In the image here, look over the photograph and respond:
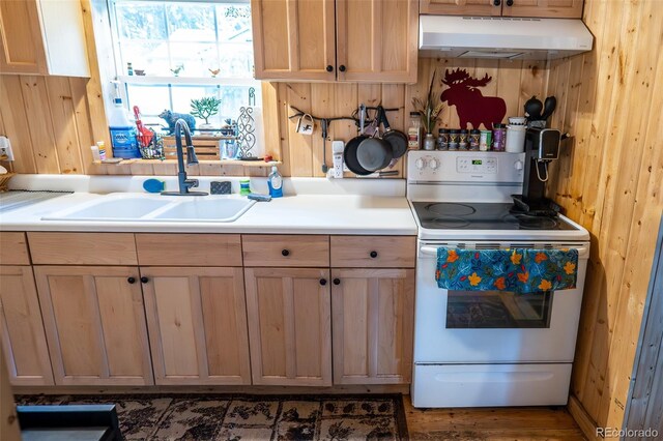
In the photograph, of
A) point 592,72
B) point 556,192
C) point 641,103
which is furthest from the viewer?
point 556,192

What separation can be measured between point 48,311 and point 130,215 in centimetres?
58

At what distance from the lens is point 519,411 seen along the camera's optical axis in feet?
6.35

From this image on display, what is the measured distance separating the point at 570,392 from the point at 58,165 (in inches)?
112

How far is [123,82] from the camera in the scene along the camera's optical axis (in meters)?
2.34

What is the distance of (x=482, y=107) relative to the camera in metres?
2.20

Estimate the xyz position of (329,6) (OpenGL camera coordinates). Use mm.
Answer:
(-7, 929, -1839)

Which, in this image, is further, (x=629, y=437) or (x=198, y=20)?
(x=198, y=20)

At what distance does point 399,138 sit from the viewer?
2166 millimetres

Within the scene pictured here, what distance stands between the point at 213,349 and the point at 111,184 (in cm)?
110

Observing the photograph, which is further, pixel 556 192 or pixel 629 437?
pixel 556 192

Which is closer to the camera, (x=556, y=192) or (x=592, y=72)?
(x=592, y=72)

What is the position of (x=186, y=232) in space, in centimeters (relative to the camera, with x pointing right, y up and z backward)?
(-60, -5, -177)

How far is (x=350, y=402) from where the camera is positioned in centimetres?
201

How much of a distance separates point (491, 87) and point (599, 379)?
4.69 ft

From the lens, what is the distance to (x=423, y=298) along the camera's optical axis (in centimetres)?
176

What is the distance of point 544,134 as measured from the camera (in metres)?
1.80

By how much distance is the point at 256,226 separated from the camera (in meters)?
1.76

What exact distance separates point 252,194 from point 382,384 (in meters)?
1.16

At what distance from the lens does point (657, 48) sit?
1.38m

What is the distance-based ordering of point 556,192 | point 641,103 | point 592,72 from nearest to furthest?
point 641,103 → point 592,72 → point 556,192

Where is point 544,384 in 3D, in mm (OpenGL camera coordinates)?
(944, -728, -1878)

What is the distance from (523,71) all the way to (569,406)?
5.32ft
